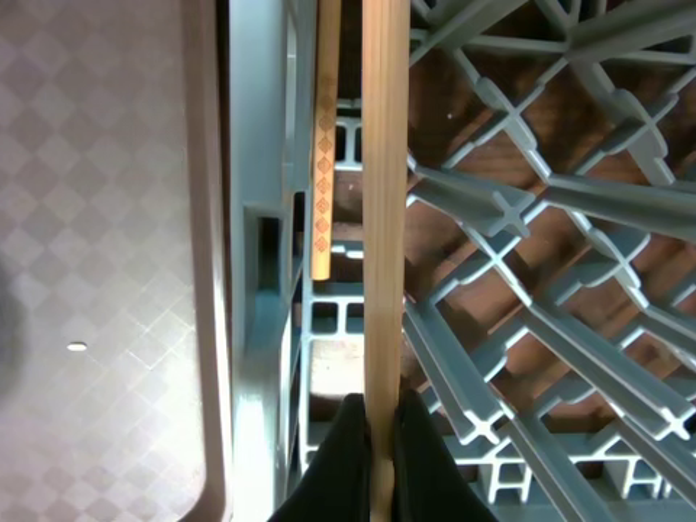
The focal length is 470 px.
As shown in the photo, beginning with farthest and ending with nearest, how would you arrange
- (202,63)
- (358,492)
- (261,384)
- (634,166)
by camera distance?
1. (634,166)
2. (202,63)
3. (261,384)
4. (358,492)

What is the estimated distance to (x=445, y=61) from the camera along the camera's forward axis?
17.9 cm

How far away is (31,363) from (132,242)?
0.222 ft

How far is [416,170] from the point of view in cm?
16.8

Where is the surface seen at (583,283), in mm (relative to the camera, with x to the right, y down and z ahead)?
(96, 9, 187)

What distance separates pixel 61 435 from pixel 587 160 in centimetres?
24.7

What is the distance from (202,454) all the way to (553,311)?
0.164 metres

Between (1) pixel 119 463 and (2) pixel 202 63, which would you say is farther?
(1) pixel 119 463

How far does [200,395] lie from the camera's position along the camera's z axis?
0.205m

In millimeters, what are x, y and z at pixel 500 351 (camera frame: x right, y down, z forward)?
(64, 38, 193)

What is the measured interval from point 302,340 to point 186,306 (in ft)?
0.165

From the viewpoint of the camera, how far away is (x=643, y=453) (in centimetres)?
19.4

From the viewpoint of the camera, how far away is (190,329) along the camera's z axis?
197mm

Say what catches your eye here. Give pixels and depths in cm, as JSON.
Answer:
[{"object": "wooden chopstick", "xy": [386, 176], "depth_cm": 7.2}]

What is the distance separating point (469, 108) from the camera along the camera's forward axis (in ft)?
0.605

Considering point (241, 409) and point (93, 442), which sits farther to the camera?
point (93, 442)

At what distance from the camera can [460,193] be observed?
0.417 feet

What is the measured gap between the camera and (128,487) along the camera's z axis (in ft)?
0.705
